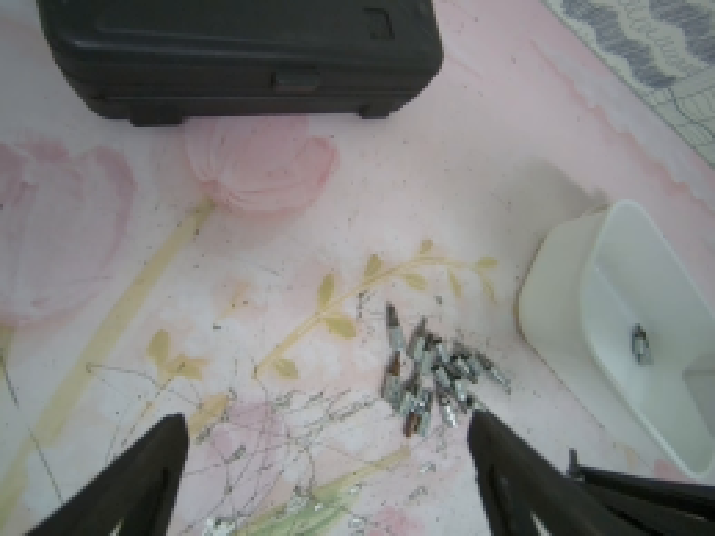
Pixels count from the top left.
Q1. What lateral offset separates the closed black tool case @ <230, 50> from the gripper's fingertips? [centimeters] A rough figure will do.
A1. Left 5 centimetres.

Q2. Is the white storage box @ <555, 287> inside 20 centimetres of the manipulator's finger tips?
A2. Nope.

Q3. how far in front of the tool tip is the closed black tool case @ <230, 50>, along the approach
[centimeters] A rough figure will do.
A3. 12 centimetres.

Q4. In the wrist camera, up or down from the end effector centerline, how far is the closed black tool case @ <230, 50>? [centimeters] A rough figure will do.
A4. Up 11 centimetres.

